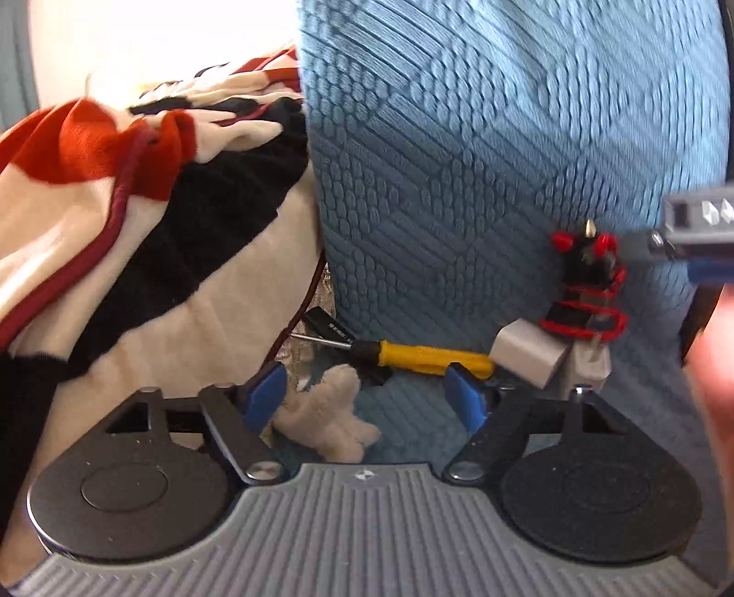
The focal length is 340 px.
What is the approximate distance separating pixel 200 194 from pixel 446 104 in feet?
0.58

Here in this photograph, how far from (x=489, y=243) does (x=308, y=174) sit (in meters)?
0.16

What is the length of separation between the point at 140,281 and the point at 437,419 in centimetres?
21.2

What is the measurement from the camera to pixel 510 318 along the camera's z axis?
11.15 inches

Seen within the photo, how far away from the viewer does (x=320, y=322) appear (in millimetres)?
274

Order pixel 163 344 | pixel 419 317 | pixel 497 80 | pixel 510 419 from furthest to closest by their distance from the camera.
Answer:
pixel 419 317, pixel 497 80, pixel 163 344, pixel 510 419

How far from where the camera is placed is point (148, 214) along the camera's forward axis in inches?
6.29

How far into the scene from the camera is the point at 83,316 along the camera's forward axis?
111mm

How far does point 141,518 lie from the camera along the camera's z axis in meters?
0.04

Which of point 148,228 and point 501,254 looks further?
point 501,254

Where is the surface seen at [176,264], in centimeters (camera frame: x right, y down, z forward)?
(-10.3, -1.4, 16.5)

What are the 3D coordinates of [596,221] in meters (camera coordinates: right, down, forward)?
(0.182, -0.054, 0.224)

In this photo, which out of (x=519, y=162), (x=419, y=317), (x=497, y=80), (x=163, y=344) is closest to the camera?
(x=163, y=344)

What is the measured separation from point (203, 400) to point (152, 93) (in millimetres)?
1103

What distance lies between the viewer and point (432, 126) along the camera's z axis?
0.723 ft

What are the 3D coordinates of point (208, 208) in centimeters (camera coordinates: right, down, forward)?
(-10.1, -5.2, 19.7)

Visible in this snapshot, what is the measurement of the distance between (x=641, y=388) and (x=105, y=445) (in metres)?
0.34

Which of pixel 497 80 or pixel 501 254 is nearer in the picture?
pixel 497 80

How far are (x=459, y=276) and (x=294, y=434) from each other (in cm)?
17.8

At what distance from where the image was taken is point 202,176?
204mm

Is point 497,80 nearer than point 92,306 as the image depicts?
No

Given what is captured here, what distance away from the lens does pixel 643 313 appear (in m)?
0.24

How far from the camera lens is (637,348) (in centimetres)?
23.9
